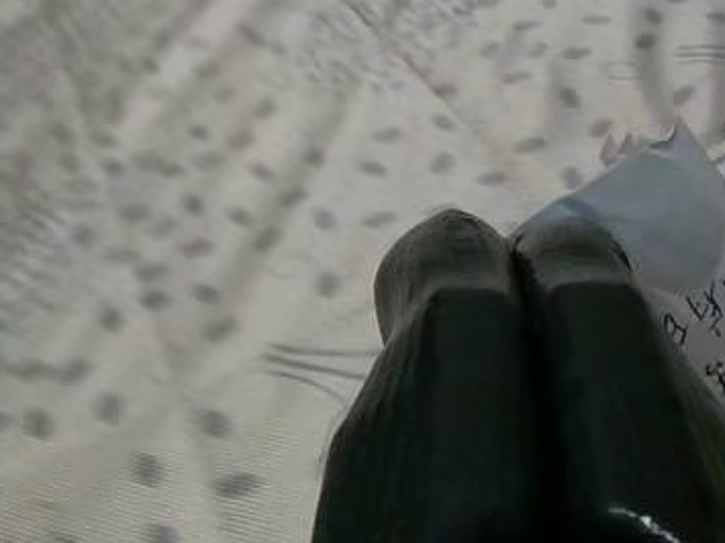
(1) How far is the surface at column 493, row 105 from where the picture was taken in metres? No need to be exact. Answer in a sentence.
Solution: From the lens, the surface at column 493, row 105 is about 0.24 meters away.
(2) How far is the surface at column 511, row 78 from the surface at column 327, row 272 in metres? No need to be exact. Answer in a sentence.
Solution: The estimated distance from the surface at column 327, row 272 to the surface at column 511, row 78 is 0.09 meters.
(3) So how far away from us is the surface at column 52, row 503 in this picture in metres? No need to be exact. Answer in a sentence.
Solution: The surface at column 52, row 503 is at a depth of 0.19 meters.
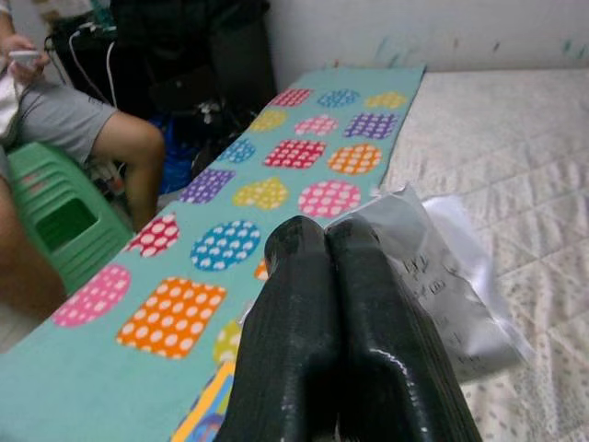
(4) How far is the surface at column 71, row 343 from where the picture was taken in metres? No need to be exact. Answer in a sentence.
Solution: From the lens, the surface at column 71, row 343 is about 0.58 meters away.
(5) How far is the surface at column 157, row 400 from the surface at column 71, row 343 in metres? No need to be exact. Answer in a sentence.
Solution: The estimated distance from the surface at column 71, row 343 to the surface at column 157, row 400 is 0.20 meters.
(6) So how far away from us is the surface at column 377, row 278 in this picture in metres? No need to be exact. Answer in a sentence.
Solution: The surface at column 377, row 278 is at a depth of 0.07 meters.
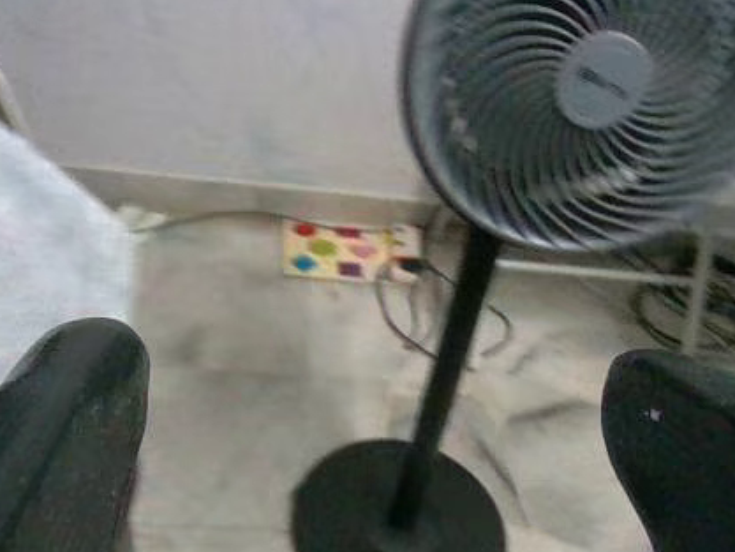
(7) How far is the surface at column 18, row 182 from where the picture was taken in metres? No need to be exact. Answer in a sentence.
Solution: From the lens, the surface at column 18, row 182 is about 0.24 meters away.
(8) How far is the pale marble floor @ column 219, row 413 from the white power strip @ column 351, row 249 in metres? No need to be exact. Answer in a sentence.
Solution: The estimated distance from the white power strip @ column 351, row 249 to the pale marble floor @ column 219, row 413 is 0.50 meters.
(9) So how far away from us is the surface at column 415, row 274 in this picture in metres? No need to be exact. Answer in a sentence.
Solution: The surface at column 415, row 274 is at a depth of 1.40 meters.
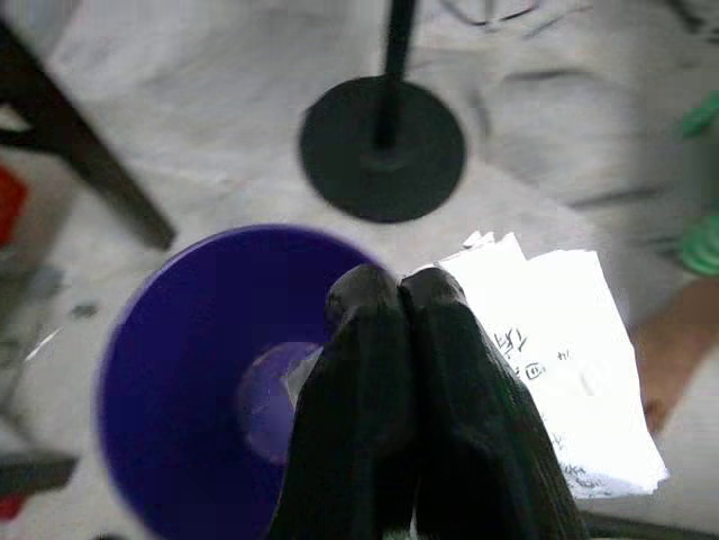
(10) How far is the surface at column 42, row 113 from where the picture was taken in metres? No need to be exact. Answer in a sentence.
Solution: From the lens, the surface at column 42, row 113 is about 0.41 meters away.
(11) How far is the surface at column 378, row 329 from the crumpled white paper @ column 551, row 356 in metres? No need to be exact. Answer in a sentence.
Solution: The estimated distance from the crumpled white paper @ column 551, row 356 to the surface at column 378, row 329 is 0.06 meters.
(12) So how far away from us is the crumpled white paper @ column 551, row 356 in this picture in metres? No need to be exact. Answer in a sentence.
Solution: The crumpled white paper @ column 551, row 356 is at a depth of 0.11 meters.
